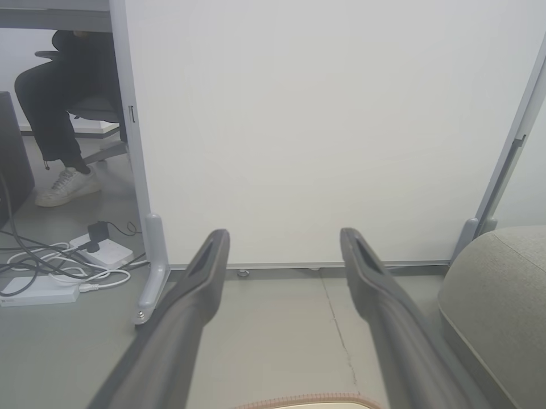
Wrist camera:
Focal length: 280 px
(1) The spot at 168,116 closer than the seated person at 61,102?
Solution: Yes
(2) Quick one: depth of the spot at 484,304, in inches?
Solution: Roughly 19.7 in
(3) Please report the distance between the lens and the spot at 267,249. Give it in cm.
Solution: Roughly 78.1 cm
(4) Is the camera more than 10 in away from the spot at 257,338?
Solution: Yes
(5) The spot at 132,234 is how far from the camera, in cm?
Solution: Roughly 104.5 cm
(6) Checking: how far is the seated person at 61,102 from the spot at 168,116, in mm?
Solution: Roughly 807 mm
